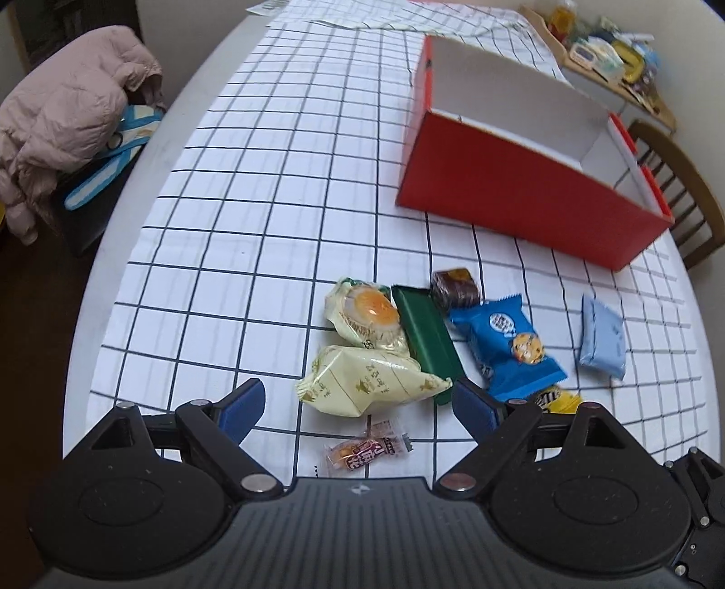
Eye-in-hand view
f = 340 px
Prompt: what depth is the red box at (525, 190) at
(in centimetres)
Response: 25.1

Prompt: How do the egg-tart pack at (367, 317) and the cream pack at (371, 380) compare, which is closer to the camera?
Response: cream pack

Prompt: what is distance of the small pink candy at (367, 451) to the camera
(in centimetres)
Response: 19.8

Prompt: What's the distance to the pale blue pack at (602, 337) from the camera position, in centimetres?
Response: 25.4

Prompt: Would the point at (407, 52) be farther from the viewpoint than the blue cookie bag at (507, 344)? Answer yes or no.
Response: Yes.

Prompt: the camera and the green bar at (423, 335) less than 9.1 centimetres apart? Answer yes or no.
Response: No.

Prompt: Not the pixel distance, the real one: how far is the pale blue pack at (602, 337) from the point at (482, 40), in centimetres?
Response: 75.9

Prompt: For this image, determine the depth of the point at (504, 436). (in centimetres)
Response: 7.6

